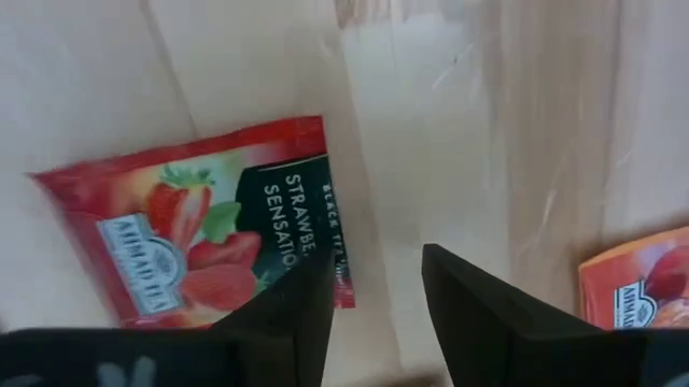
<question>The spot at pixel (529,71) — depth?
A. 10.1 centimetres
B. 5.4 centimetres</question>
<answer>A</answer>
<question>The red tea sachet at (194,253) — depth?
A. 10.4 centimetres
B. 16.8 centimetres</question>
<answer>A</answer>
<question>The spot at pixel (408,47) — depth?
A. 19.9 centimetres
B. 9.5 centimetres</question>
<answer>B</answer>
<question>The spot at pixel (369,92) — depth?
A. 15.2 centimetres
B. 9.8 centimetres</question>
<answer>B</answer>
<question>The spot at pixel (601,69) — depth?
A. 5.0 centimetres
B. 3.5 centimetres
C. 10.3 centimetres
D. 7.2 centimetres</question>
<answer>C</answer>
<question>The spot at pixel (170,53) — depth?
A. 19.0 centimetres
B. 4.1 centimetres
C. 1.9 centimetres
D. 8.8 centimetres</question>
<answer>D</answer>
